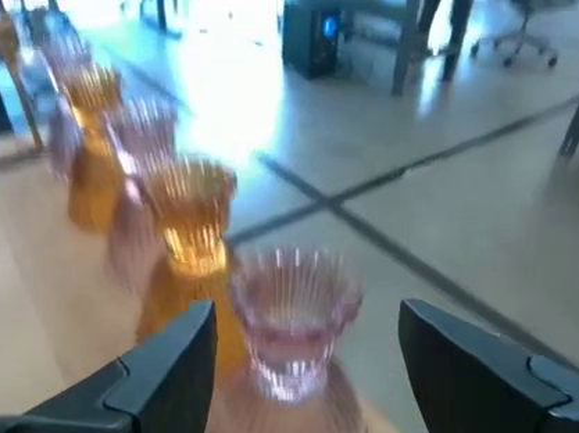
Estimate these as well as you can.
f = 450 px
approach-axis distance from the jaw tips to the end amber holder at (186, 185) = 7.6 centimetres
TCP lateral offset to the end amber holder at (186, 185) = left: 4.5 centimetres
